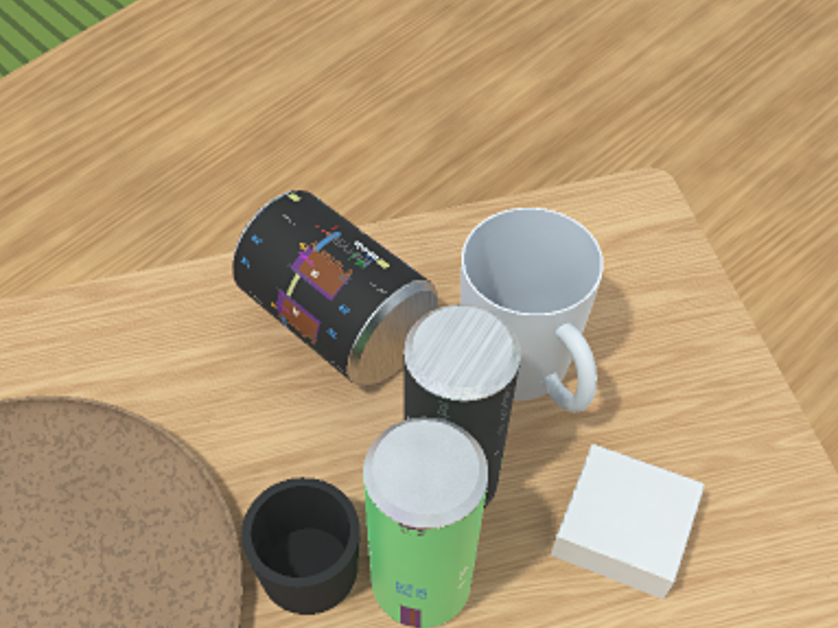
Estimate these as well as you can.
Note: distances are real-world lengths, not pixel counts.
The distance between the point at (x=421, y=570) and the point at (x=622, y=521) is 131 mm.
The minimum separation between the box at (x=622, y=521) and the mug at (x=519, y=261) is 19 mm.
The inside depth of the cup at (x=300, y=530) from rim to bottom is 47 mm.
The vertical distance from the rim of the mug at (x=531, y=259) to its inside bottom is 89 mm.
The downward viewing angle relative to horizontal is 53 deg.
